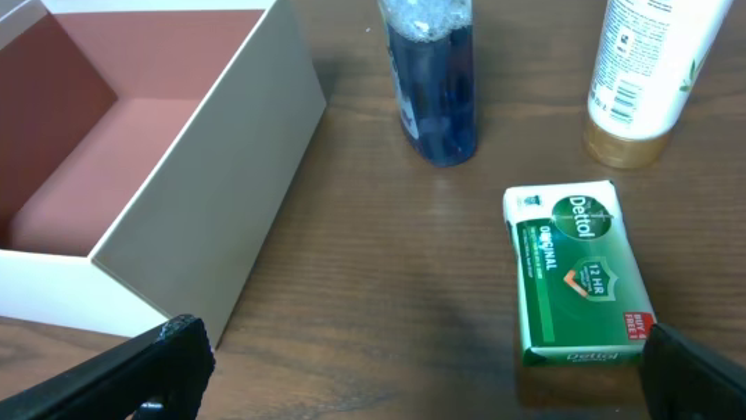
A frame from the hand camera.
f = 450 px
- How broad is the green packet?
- Approximately 5.0 centimetres.
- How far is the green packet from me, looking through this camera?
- Its depth is about 18.1 centimetres.
